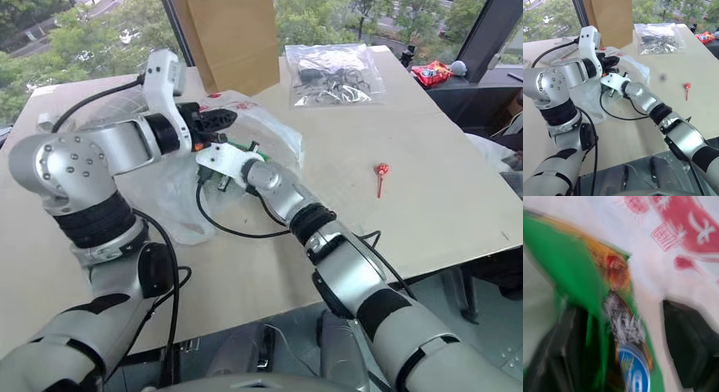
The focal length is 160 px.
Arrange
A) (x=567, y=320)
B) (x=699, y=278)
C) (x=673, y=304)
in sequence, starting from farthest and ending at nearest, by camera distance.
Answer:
1. (x=699, y=278)
2. (x=673, y=304)
3. (x=567, y=320)

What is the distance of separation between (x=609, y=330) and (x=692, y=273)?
7.63 inches

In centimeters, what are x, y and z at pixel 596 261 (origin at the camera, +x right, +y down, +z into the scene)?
(-1.5, -2.0, 9.6)

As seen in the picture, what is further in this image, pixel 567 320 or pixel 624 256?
pixel 624 256

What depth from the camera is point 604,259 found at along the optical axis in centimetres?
10.3

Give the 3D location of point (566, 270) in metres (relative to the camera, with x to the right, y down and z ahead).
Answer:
(-0.027, -0.012, 0.078)

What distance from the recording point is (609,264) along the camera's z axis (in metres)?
0.103

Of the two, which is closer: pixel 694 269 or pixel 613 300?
pixel 613 300

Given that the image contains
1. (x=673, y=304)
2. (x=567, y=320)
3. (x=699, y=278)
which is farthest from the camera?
(x=699, y=278)

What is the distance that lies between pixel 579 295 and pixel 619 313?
0.072ft

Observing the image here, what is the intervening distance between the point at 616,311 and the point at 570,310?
0.023m

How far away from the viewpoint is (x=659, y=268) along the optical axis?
220 mm

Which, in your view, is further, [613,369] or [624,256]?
[624,256]

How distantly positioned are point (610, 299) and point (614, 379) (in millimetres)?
38

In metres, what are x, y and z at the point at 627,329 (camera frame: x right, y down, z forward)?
(0.003, 0.018, 0.081)

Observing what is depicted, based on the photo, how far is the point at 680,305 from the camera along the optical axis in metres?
0.089

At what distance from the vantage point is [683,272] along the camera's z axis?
229mm

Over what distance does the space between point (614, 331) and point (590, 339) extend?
14 mm

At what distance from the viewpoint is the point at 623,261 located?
0.119m

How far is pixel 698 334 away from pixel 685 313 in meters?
0.013

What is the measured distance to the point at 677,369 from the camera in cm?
8.4

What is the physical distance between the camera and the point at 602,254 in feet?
0.345

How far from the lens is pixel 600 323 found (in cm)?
7.6
